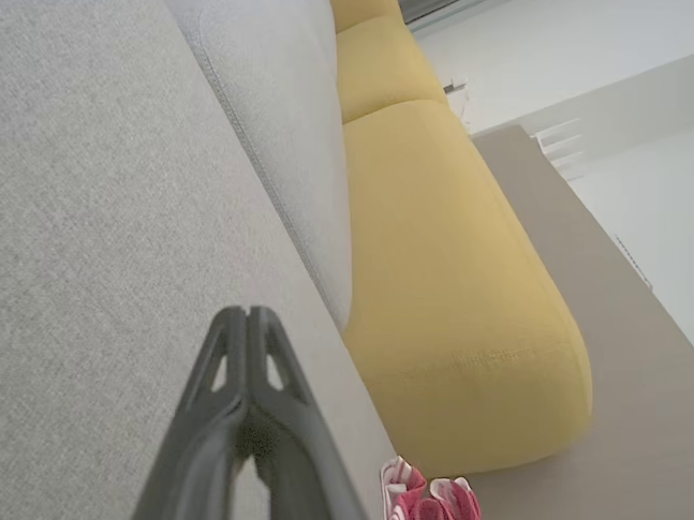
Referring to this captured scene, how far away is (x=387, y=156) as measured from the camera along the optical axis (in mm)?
1449

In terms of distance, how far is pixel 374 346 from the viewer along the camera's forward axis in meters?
0.898

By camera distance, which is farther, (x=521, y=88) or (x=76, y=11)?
(x=521, y=88)

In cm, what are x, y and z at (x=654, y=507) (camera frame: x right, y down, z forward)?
(47.4, 38.7, 88.9)

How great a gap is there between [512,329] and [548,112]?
138.7cm

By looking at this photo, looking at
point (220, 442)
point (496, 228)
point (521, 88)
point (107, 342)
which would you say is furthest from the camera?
point (521, 88)

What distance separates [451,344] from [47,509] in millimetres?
752

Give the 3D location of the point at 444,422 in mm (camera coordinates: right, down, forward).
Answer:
(155, 266, 890)

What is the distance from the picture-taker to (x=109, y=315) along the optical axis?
211 millimetres

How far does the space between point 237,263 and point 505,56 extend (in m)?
2.464

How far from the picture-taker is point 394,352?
882 mm

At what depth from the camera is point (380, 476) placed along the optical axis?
1.775 feet

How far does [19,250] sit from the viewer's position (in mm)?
174

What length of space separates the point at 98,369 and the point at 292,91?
697 millimetres

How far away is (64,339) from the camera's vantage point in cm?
18.4

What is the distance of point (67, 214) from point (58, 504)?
113 mm

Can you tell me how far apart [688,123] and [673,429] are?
1.474 metres

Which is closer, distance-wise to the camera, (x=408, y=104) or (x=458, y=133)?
(x=458, y=133)

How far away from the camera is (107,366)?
0.202 meters

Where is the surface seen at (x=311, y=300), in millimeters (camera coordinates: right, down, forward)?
(-35, 40, 516)

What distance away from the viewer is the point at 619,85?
78.11 inches

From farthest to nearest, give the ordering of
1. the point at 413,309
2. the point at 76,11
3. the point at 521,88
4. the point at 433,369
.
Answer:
the point at 521,88
the point at 413,309
the point at 433,369
the point at 76,11

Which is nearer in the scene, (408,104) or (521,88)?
(408,104)
